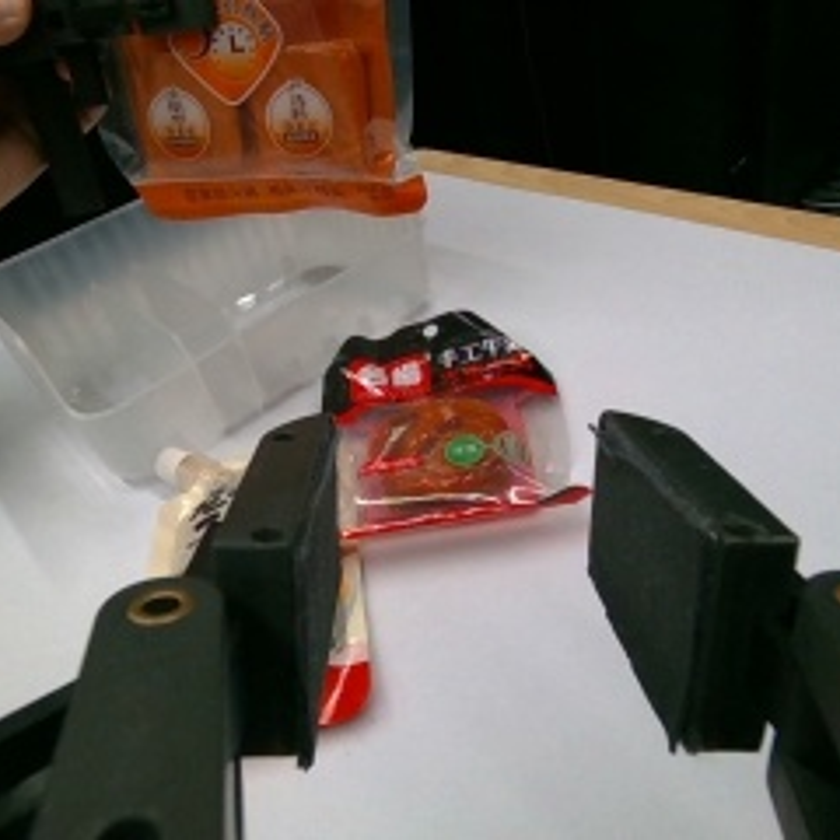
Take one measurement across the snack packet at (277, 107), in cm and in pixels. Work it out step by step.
True size ≈ 16.0 cm
Opposite edges: (109, 113), (407, 103)
Size in pixels = √((407 − 109)² + (113 − 103)²) = 298 px
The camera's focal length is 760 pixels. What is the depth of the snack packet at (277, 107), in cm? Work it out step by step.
Distance = focal length × true size ÷ size in pixels = 760 × 16.0 ÷ 298 = 40.8 cm
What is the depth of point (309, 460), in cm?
9.0
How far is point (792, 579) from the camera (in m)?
0.072
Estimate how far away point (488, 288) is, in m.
0.470
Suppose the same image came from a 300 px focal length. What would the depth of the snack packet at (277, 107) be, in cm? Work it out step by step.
Distance = focal length × true size ÷ size in pixels = 300 × 16.0 ÷ 298 = 16.1 cm
